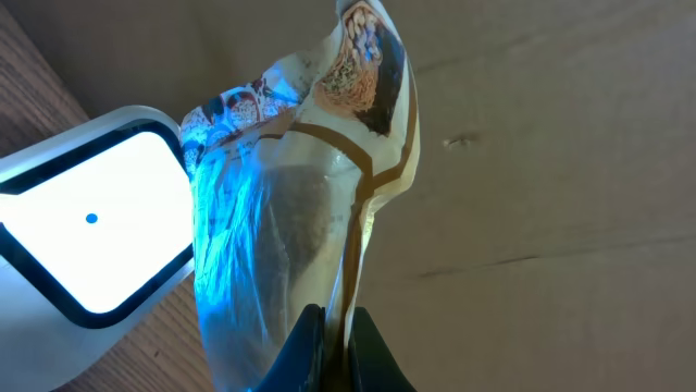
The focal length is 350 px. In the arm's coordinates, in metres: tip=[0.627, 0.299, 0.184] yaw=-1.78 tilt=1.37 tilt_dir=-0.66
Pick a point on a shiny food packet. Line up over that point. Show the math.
Shiny food packet: at (300, 188)
Where the gripper would land: (33, 367)
Offset right in the image ≈ -0.015 m (as if seen from straight overhead; perspective puts the point's pixel right of the landing spot)
Offset up in the image ≈ 0.038 m
Image right, in the arm's axes = (cos(yaw), sin(yaw)) = (cos(-1.78), sin(-1.78)) = (-0.208, -0.978)
Image up, in the arm's axes = (-sin(yaw), cos(yaw)) = (0.978, -0.208)
Move = offset right · image right + offset up · image up = -0.015 · (-0.208, -0.978) + 0.038 · (0.978, -0.208) = (0.040, 0.007) m
Goal = tip + move = (0.627, 0.299) + (0.040, 0.007) = (0.667, 0.306) m
Distance to move = √(0.040² + 0.007²) = 0.041 m
Lined up to begin with (within 0.02 m)? 0.041 ≥ 0.02, so no
